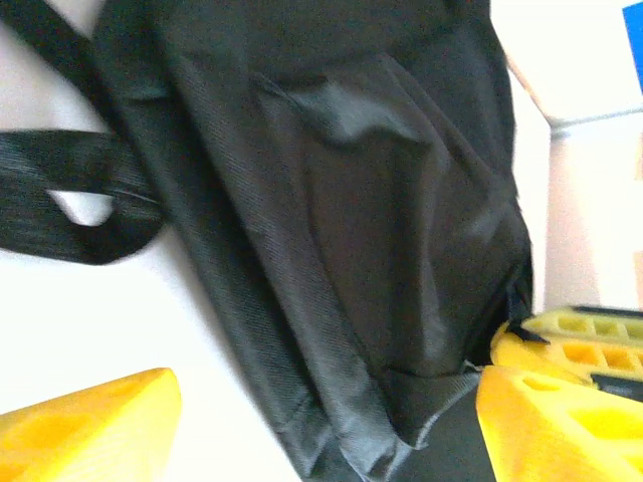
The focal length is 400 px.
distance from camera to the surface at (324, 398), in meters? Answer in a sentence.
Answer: The camera sees the surface at (324, 398) at a depth of 0.187 m.
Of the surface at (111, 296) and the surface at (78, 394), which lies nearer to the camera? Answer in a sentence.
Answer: In the depth comparison of the surface at (111, 296) and the surface at (78, 394), the closer one is the surface at (78, 394).
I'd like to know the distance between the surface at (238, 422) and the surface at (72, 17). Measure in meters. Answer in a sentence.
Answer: The vector from the surface at (238, 422) to the surface at (72, 17) has a length of 0.213 m.
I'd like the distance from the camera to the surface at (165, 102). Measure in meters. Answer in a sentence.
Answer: The surface at (165, 102) sits 0.156 m from the camera.
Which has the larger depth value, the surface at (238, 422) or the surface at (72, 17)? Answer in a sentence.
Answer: Between the surface at (238, 422) and the surface at (72, 17), the more distant from the lens is the surface at (238, 422).
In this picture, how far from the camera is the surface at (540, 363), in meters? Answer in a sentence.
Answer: The surface at (540, 363) is at a depth of 0.150 m.
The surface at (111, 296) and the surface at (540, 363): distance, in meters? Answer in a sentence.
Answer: The estimated distance from the surface at (540, 363) to the surface at (111, 296) is 0.180 m.
